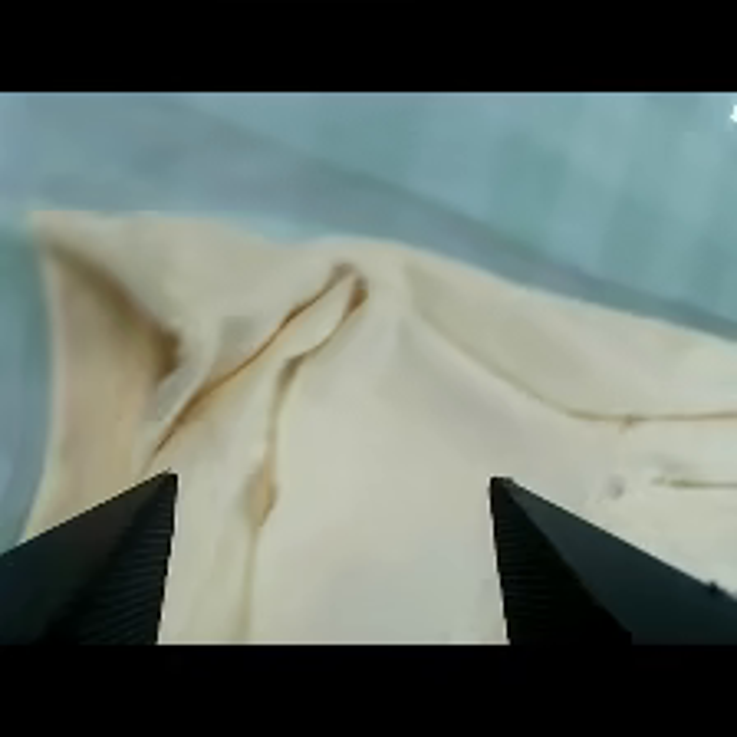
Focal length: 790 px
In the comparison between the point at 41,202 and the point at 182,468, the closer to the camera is the point at 41,202.
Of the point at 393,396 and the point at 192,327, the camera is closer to the point at 192,327.
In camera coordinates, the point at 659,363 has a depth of 0.395 m.
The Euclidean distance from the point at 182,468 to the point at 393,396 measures 0.089 m.
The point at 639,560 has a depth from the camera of 0.090 m.
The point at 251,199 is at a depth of 0.222 m.
